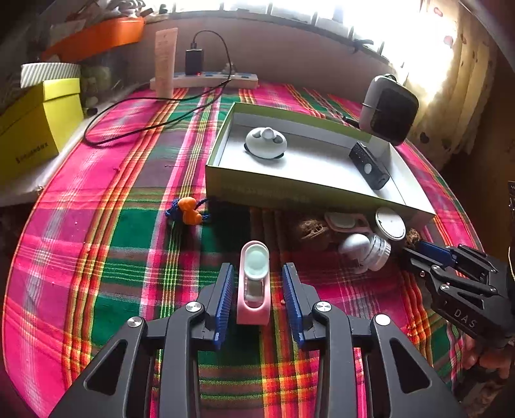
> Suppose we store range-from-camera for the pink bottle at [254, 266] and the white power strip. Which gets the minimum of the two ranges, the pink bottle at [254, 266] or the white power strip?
the pink bottle
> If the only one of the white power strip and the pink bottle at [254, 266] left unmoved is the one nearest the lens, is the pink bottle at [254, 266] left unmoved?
yes
